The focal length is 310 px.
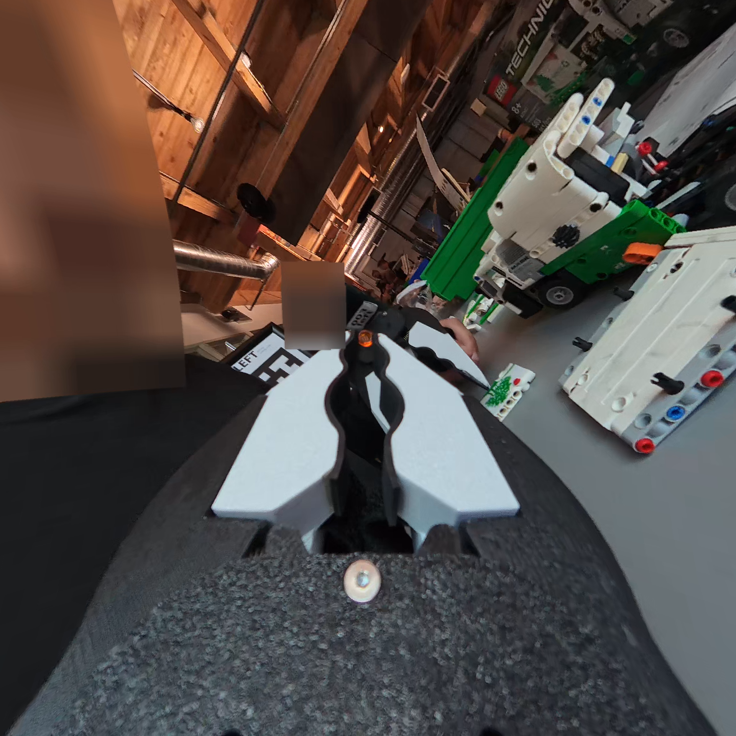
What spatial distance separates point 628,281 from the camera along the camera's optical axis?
7.76 inches

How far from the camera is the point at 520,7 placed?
369 mm

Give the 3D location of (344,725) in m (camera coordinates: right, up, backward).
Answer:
(-0.003, -0.043, -0.037)

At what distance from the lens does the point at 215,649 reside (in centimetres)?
4.3

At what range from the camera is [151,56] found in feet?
7.744

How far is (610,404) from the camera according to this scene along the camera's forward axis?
143 mm

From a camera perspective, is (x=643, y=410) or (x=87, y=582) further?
(x=87, y=582)

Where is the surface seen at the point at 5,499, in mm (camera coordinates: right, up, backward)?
(-216, -78, -184)

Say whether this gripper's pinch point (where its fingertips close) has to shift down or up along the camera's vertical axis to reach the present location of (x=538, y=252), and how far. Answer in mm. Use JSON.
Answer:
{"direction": "up", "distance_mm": 65}

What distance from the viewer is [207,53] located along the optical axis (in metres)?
2.694

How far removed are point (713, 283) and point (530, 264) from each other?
0.112 m

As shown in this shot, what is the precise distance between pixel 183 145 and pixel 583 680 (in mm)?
4159

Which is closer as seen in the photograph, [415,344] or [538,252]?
[538,252]

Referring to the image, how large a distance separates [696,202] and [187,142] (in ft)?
13.426

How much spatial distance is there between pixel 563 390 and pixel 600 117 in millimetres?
458

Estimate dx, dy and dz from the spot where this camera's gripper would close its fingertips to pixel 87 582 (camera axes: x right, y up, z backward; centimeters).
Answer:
(-15.0, -13.0, -1.4)

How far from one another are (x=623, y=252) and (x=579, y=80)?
0.395 metres

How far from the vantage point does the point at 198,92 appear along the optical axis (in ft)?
9.342

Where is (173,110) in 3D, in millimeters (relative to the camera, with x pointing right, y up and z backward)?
(-1681, 2227, -2668)

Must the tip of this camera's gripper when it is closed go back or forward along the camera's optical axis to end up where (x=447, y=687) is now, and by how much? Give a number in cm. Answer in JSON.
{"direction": "back", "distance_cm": 11.3}

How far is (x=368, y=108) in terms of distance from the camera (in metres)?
3.736

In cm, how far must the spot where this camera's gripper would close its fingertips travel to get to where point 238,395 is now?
24.4

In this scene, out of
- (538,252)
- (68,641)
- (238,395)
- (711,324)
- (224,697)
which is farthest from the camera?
(238,395)

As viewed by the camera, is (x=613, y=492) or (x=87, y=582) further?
(x=87, y=582)

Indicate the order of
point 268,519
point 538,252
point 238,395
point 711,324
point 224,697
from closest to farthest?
point 224,697
point 268,519
point 711,324
point 538,252
point 238,395

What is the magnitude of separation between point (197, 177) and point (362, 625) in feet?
14.344

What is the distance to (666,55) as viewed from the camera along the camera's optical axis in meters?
0.324
